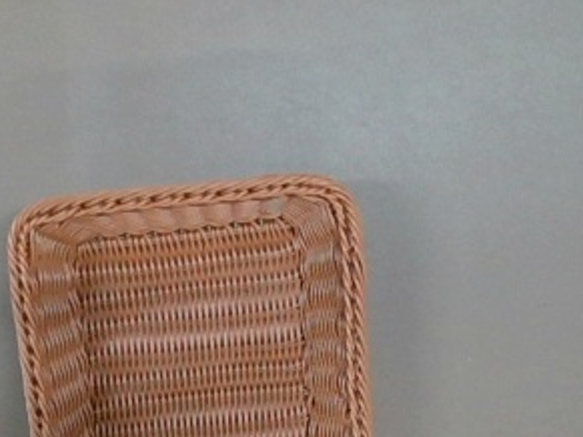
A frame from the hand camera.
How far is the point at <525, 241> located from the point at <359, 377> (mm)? 175
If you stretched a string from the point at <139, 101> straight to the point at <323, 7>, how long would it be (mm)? 151
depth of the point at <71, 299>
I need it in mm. 574
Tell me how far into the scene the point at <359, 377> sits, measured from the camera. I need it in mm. 544
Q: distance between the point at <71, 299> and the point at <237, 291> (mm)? 126
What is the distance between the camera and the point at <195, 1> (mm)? 583
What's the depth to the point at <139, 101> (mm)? 582
